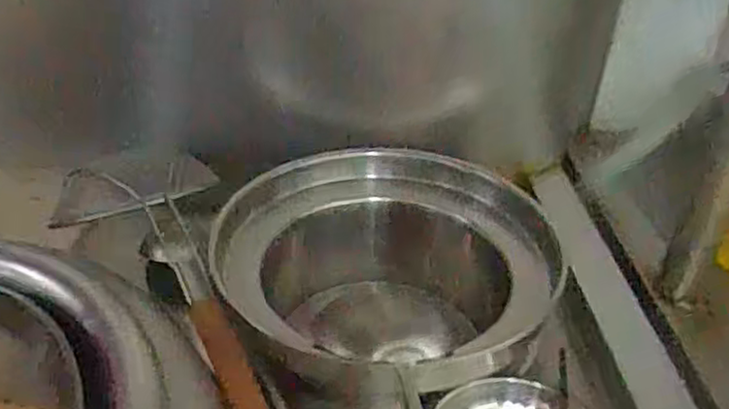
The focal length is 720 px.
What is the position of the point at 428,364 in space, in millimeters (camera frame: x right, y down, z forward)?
(46, 116, 520)

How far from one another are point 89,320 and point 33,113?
0.343 meters

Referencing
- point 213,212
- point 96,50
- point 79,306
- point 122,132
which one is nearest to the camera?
point 79,306

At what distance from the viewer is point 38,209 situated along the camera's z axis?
0.859 m

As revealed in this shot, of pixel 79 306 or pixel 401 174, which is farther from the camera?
pixel 401 174

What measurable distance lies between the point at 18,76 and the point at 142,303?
35.4 cm

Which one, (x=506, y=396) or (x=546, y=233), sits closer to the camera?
(x=506, y=396)

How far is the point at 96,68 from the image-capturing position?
0.780 m

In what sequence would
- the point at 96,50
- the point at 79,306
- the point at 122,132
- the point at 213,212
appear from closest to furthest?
1. the point at 79,306
2. the point at 213,212
3. the point at 96,50
4. the point at 122,132

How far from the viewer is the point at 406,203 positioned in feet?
2.491

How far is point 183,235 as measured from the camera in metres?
0.678

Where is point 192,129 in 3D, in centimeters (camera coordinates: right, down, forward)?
(-21.6, -9.4, 89.6)

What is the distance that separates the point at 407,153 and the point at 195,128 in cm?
30.6

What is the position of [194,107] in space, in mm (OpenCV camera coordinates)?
(-212, -121, 889)

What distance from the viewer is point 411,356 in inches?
20.32

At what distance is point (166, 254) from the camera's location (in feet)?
2.227

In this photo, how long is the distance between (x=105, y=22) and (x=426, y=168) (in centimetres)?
36.2

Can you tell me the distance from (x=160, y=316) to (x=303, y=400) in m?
0.131

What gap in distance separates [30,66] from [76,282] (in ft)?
1.030

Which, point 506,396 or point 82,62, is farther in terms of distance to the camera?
point 82,62

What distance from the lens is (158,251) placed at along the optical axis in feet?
2.234

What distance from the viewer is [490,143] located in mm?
1088

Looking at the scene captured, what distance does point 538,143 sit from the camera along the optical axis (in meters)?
1.099
